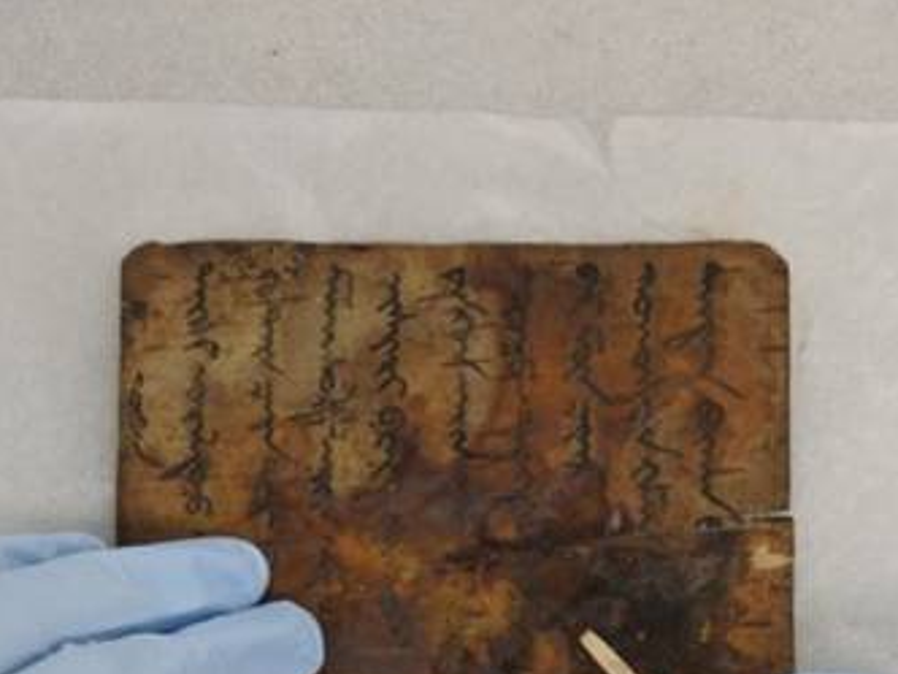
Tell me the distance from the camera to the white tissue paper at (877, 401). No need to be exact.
Approximately 49 centimeters.
